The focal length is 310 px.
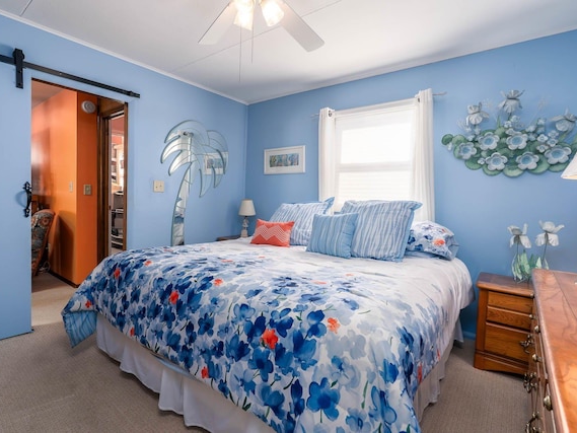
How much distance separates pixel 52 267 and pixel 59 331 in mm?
2159

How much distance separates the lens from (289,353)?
112cm

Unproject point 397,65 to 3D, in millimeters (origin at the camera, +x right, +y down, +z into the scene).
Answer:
(1043, -1458, 2999)

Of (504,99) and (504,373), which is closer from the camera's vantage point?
(504,373)

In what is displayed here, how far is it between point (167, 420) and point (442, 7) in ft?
9.90

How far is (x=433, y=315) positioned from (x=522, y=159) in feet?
5.79

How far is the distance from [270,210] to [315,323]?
3.00 m

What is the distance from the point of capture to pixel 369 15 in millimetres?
2218

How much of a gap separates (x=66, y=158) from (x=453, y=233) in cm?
437

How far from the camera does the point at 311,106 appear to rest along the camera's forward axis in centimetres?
366

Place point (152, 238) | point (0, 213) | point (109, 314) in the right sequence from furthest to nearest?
point (152, 238), point (0, 213), point (109, 314)

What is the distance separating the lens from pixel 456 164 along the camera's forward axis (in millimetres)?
2762

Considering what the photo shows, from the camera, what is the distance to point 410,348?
1.12 metres

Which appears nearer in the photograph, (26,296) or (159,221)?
(26,296)

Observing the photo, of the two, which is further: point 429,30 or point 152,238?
point 152,238

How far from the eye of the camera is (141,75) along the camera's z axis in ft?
10.2

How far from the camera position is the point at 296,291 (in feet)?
4.44

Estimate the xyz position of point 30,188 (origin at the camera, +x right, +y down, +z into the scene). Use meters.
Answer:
(-2.10, -0.23, 2.42)

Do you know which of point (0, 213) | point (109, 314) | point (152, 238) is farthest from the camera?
point (152, 238)

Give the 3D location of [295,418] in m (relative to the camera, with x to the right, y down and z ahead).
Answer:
(0.02, 0.69, 1.05)

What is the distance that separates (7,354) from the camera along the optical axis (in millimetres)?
2099

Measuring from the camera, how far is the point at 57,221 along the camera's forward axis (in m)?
3.96

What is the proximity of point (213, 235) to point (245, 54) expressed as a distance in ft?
7.12
